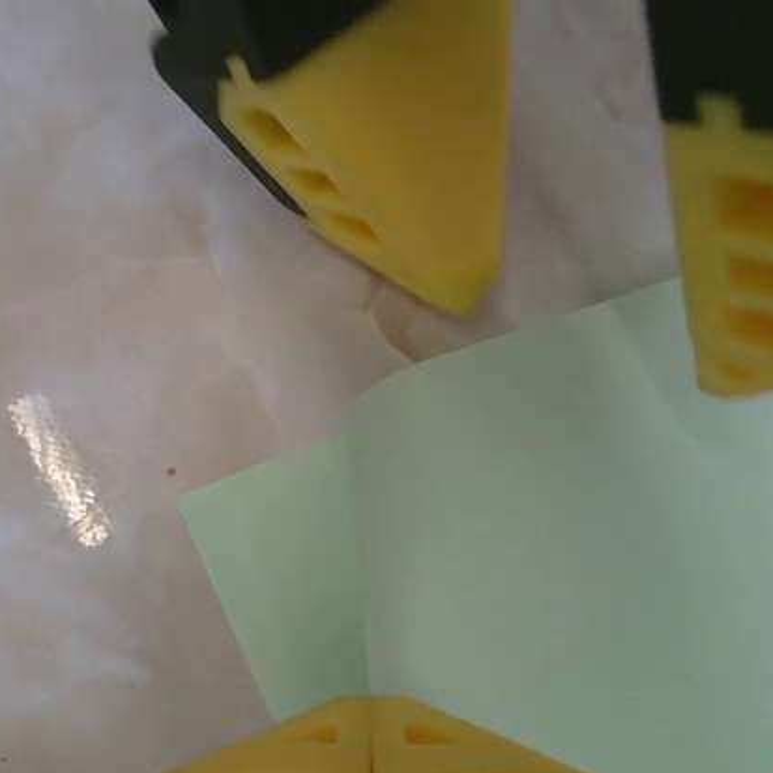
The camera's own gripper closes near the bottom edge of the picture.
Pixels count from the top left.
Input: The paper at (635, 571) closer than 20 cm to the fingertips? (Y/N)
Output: Y.
